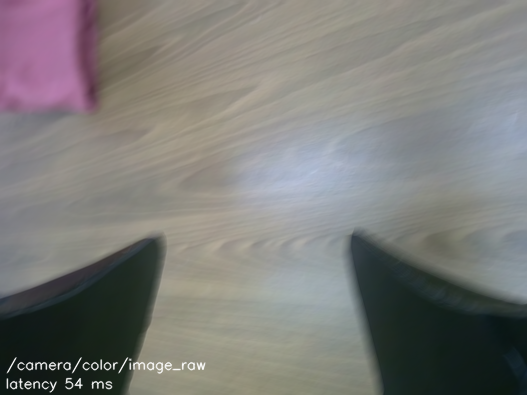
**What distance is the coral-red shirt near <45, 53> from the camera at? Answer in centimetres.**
38.1 cm

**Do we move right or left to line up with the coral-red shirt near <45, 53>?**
left

